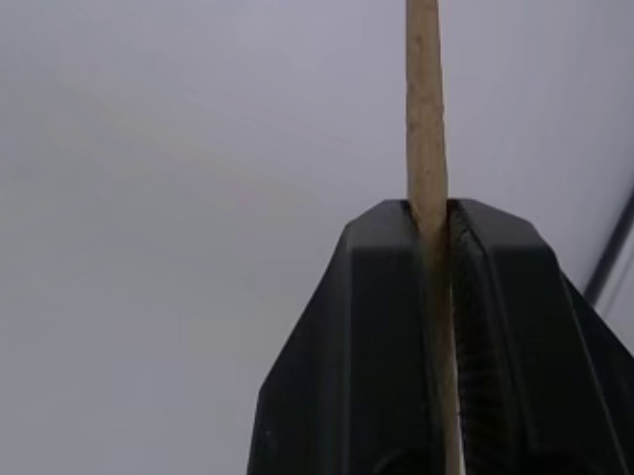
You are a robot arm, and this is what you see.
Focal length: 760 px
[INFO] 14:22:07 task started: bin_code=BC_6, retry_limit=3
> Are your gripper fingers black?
Yes, they're black.
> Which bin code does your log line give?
The log line gives the bin code BC_6.
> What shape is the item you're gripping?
It is long, thin and straight, like a stick.
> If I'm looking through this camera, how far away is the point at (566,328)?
0.070 m
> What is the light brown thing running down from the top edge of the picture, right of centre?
It looks like a thin wooden stick, held between the gripper's fingers.
